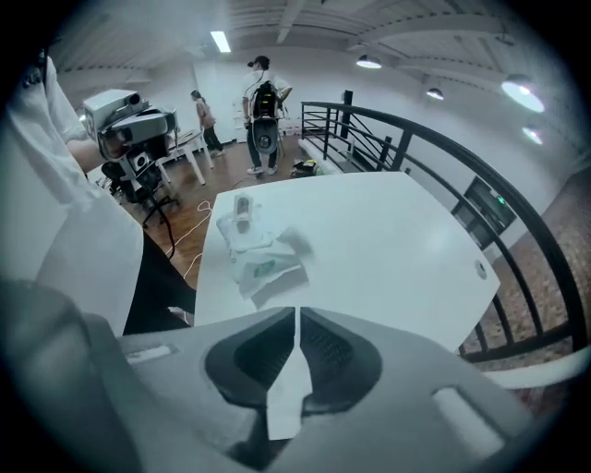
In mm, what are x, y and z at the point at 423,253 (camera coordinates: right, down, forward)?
(323, 41, 283)

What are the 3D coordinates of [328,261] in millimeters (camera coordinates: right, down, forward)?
(66, 51, 287)

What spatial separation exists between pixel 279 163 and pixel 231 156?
1.370 m

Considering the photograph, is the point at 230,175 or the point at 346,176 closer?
the point at 346,176

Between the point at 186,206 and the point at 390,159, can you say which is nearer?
the point at 186,206

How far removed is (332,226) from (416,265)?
0.227 metres

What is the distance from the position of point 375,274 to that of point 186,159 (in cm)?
523.3

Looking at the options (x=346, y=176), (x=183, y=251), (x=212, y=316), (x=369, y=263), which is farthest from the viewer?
(x=183, y=251)

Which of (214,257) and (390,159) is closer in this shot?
(214,257)

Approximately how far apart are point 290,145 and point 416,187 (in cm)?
345.3

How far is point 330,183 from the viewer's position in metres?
0.468

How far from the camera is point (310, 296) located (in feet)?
0.803

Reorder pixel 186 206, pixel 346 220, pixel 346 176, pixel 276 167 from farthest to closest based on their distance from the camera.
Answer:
pixel 276 167 → pixel 186 206 → pixel 346 176 → pixel 346 220

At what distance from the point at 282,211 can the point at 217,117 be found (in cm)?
473.5

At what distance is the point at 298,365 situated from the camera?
0.572 feet

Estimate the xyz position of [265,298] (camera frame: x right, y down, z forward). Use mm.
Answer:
(-58, 114, 244)

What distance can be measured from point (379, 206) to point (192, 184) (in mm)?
2997

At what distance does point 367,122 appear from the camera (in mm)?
3414

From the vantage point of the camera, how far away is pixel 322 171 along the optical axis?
6.447 ft

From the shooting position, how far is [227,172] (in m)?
2.352

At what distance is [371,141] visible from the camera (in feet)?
11.388

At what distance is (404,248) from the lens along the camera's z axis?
297mm

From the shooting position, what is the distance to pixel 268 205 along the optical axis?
416 mm
